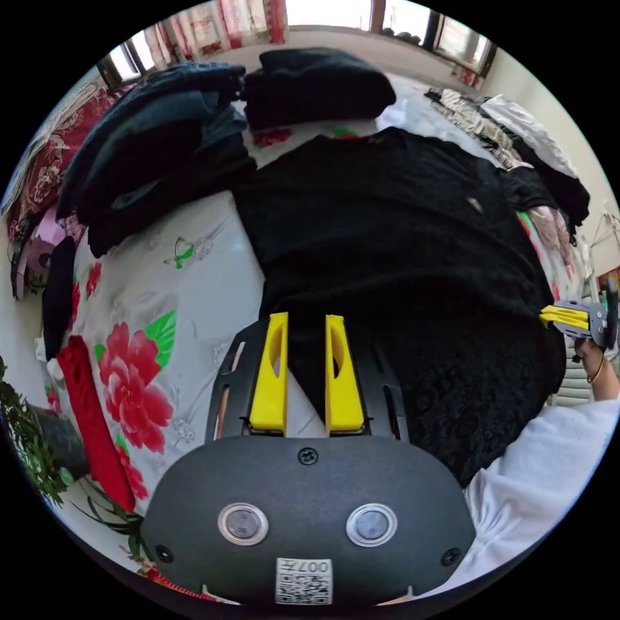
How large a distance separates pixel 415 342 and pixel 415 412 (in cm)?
8.7

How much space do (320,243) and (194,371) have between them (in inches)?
8.99

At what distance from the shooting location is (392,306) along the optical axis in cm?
20.3

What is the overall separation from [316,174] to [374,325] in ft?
0.82

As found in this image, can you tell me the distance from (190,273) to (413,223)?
33.1cm

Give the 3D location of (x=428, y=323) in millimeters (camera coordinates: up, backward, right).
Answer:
(-10, -199, 145)

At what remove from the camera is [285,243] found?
0.22 meters

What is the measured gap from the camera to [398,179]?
23.9 centimetres

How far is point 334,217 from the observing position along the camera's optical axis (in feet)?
0.74

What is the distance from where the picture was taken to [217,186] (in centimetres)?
23.6

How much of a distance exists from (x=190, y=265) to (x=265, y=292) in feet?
0.42

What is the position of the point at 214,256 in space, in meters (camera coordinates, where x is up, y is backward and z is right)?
(0.083, -0.223, -0.136)

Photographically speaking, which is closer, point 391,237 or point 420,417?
point 420,417

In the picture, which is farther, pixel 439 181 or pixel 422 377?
pixel 439 181

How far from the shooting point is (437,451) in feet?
0.56

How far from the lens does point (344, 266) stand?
213mm

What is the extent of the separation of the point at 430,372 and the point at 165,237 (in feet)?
1.48

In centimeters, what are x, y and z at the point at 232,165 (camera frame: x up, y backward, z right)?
(25.1, -22.5, -13.4)

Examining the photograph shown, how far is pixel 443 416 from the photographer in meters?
0.18

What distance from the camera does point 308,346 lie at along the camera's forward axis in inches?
8.10

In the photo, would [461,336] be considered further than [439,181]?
No
